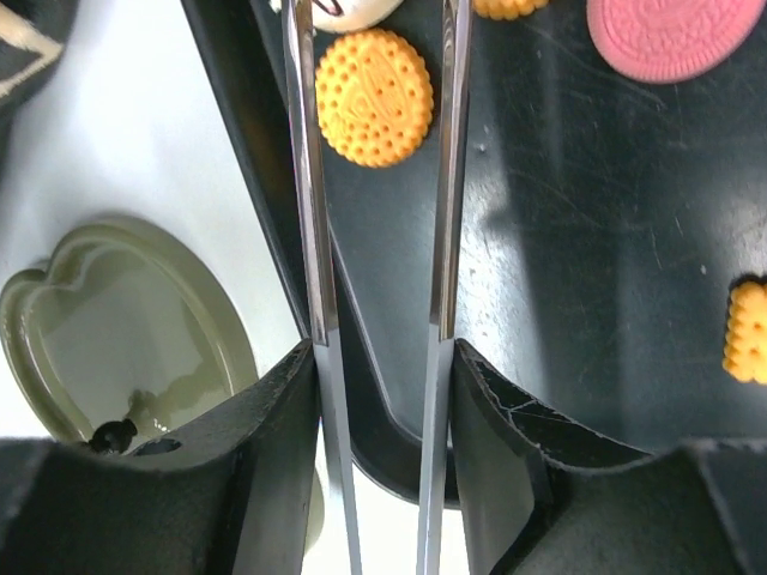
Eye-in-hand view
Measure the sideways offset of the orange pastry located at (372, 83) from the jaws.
0.5 cm left.
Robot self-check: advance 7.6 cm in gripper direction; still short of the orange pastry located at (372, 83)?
Yep.
